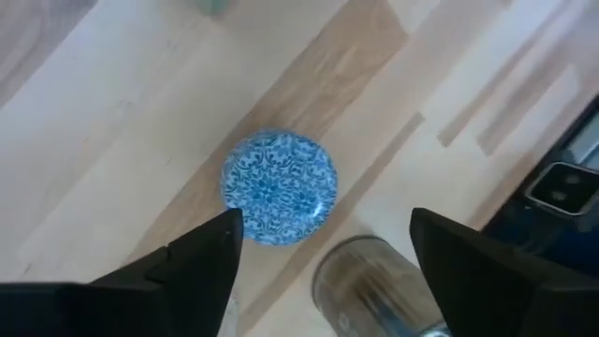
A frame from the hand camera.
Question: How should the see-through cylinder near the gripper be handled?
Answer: Grip it gently around its sides, since it could be breakable or slippery.

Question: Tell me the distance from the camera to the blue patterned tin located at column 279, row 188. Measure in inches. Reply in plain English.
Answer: From the lens, the blue patterned tin located at column 279, row 188 is about 6.4 inches away.

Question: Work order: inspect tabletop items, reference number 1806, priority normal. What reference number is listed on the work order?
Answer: The work order lists reference number 1806.

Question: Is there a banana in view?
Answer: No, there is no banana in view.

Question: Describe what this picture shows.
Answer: A wooden surface seen from above holds a round blue and white patterned object and a clear cylindrical container, with dark gripper fingers at the bottom edge and a dark object on the right.

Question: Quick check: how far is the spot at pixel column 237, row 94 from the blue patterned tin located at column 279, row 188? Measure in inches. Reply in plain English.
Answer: A string stretched from the spot at pixel column 237, row 94 to the blue patterned tin located at column 279, row 188 would measure 2.5 inches.

